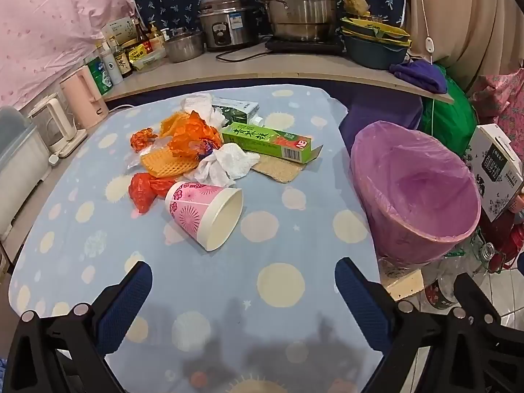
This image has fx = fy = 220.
**Suppose the purple bag located at column 416, row 192 gets nudged to the left in the picture; would it end up more centred?
1: yes
2: no**
1

**If the image were flipped top to bottom before planning, on which side, right or left, would the purple bag located at column 416, row 192 appear?
1: right
2: left**
1

